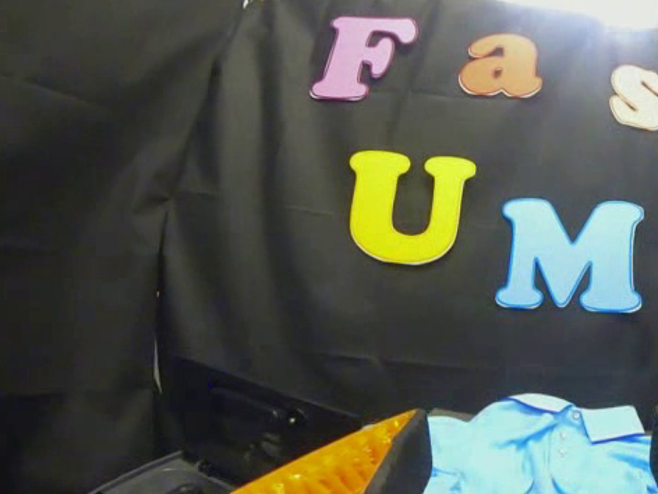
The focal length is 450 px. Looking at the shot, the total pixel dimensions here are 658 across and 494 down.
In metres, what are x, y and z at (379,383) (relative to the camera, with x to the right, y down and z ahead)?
(0.101, 0.379, 1.070)

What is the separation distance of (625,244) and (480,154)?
1.471 feet

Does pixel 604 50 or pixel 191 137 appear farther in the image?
pixel 191 137

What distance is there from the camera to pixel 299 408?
0.579 meters

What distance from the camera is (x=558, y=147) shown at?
3.195ft

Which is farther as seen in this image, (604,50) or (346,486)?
(604,50)

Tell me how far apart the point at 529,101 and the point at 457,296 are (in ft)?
1.992

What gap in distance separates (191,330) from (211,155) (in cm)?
51.8

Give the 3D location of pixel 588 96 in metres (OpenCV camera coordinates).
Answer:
(0.634, -0.455, 0.952)

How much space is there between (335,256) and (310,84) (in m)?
0.548

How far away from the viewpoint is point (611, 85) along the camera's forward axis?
3.054 ft

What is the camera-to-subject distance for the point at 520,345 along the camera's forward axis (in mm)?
959

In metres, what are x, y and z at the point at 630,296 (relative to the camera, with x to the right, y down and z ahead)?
(0.668, 0.140, 0.842)

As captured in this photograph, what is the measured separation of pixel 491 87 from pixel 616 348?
2.736ft

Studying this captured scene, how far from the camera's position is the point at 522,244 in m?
0.996

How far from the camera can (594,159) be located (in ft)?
3.045

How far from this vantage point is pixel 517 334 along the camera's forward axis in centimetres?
96.6

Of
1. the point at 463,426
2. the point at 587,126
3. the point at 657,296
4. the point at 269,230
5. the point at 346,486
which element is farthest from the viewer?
the point at 269,230

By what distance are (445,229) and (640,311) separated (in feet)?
1.727

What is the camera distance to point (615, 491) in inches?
10.72

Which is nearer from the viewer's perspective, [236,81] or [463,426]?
[463,426]

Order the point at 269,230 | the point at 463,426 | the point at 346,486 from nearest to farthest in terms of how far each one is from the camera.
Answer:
the point at 346,486
the point at 463,426
the point at 269,230

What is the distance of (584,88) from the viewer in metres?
0.960
